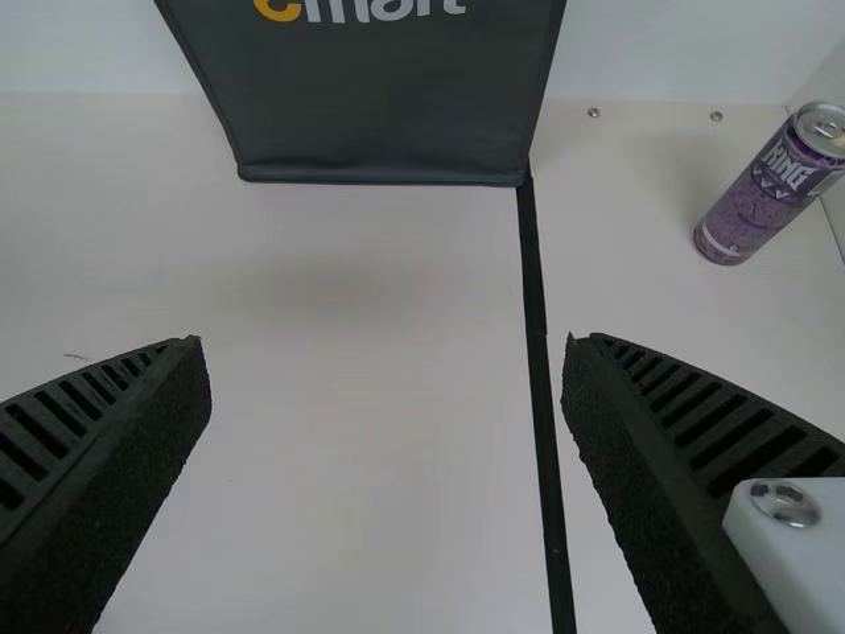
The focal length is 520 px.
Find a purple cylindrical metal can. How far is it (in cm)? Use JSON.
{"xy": [766, 198], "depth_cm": 41.5}
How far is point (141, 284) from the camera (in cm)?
48.5
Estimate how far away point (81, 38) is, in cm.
52.9
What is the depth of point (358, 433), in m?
0.430
